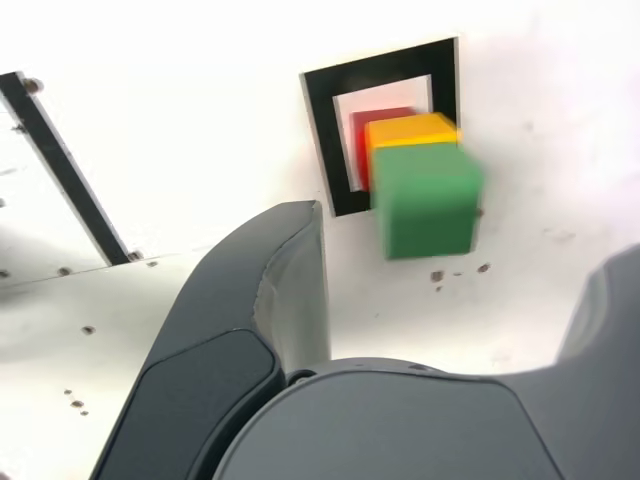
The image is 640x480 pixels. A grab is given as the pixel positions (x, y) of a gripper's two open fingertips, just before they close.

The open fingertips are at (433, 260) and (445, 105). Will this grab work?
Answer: Yes

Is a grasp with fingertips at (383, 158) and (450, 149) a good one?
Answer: No

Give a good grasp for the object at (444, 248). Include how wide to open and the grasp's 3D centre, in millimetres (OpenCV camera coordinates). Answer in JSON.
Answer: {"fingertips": [[342, 204], [493, 171]], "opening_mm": 75, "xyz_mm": [49, -26, 192]}

